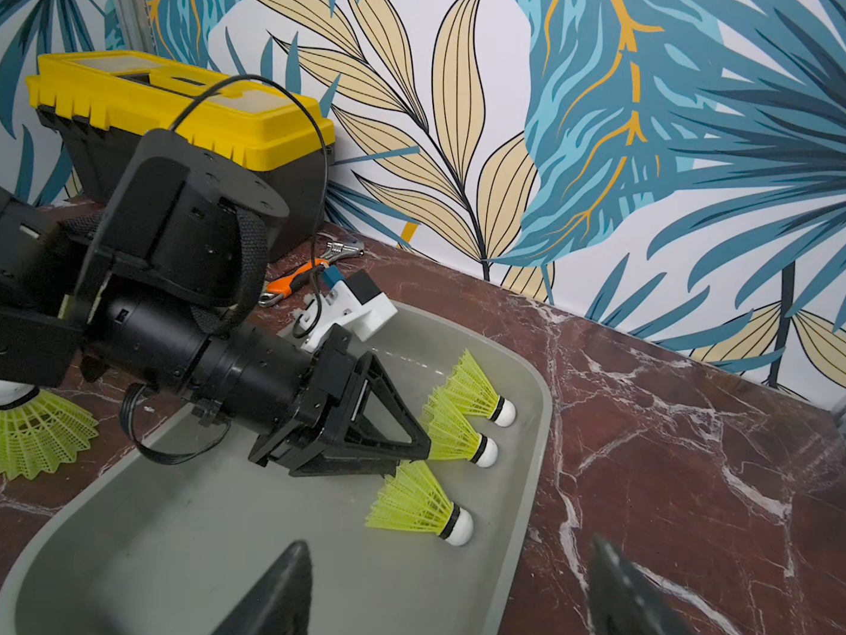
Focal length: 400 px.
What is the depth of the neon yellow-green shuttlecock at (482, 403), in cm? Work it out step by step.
Physical span ≈ 7.4 cm
Edges: (454, 369), (501, 426)
Apparent span = √((501 - 454)² + (426 - 369)²) = 74 px
Depth = focal length × physical span / apparent span = 400 × 7.4 / 74 = 40.0 cm
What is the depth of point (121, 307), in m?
0.205
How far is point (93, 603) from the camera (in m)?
0.253
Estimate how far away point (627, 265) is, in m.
0.579
